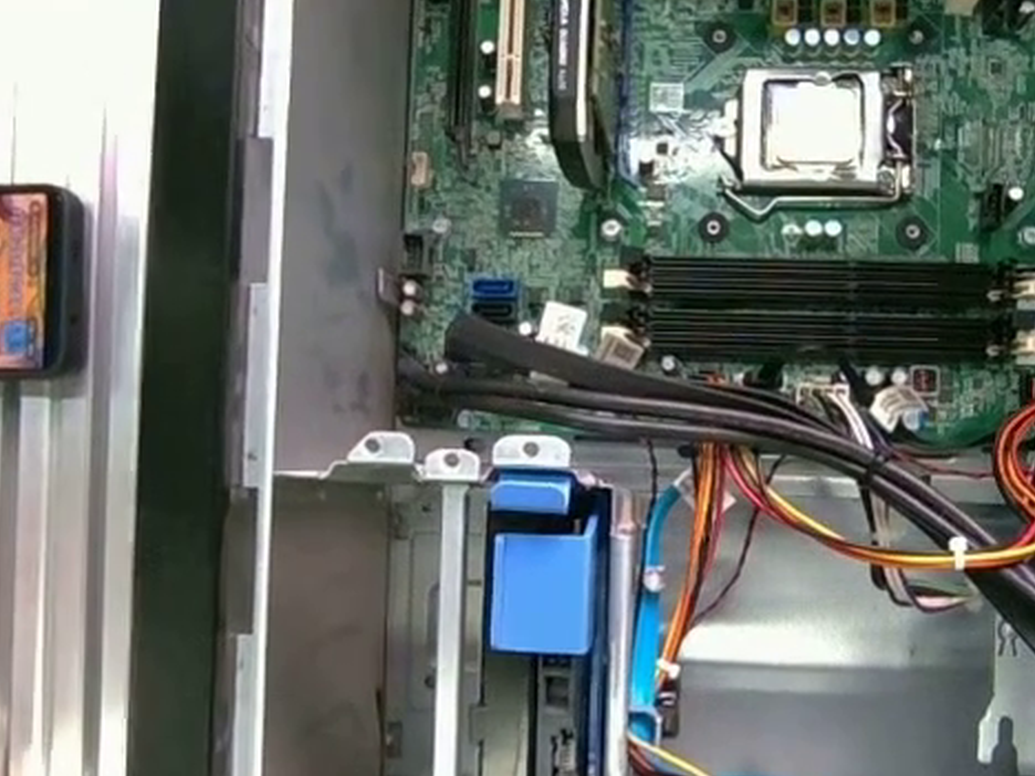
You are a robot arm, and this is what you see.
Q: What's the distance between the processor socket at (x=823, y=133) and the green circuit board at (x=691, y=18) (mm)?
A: 70 mm
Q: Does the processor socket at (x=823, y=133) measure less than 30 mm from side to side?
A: No
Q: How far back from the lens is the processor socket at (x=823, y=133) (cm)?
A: 32.7 cm
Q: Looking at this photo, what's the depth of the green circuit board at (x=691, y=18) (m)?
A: 0.338 m
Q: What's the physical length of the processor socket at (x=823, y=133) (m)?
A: 0.069 m
